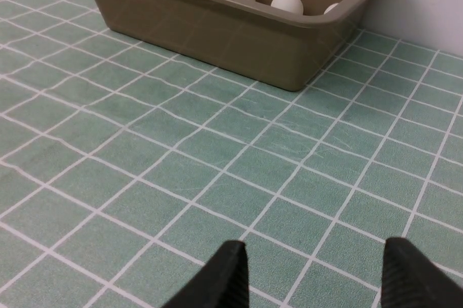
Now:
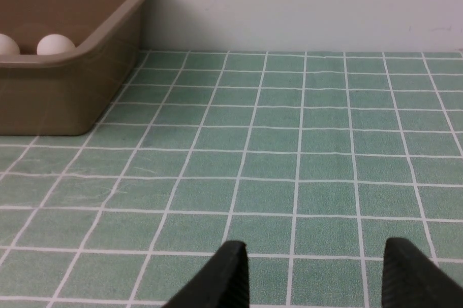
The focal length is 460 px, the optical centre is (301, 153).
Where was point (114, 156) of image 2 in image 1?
[317, 120]
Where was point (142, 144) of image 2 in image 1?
[342, 117]
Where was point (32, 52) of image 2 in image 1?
[266, 3]
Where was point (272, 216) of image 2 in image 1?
[455, 231]
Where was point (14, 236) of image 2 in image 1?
[227, 162]
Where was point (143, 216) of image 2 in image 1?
[333, 184]
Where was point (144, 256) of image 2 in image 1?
[330, 221]
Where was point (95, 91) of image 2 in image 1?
[318, 56]
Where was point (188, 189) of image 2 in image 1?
[378, 173]
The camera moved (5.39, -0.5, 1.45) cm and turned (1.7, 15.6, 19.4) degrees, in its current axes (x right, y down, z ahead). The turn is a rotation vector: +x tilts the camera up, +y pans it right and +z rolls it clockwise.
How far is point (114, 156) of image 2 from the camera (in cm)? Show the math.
Match in image 1: (317, 120)
Lens distortion: small
Without the rotation = (317, 120) rotated by (-1.7, -15.6, -19.4) degrees = (182, 151)
Parallax in x = 182 − 114 = 68 px
Pixels from centre = 182 − 301 = -119 px
Depth = (focal length × move right − pixels from centre × move ahead) ÷ parallax = (460 × 5.39 − (-119) × 1.45) ÷ 68 = (2479.4 − (-172.55)) ÷ 68 = 2651.95 ÷ 68 = 39.0 cm
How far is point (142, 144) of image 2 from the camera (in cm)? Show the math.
Match in image 1: (342, 117)
Lens distortion: small
Without the rotation = (342, 117) rotated by (-1.7, -15.6, -19.4) degrees = (206, 140)
Parallax in x = 206 − 142 = 64 px
Pixels from centre = 206 − 301 = -95 px
Depth = (focal length × move right − pixels from centre × move ahead) ÷ parallax = (460 × 5.39 − (-95) × 1.45) ÷ 64 = (2479.4 − (-137.75)) ÷ 64 = 2617.15 ÷ 64 = 40.9 cm
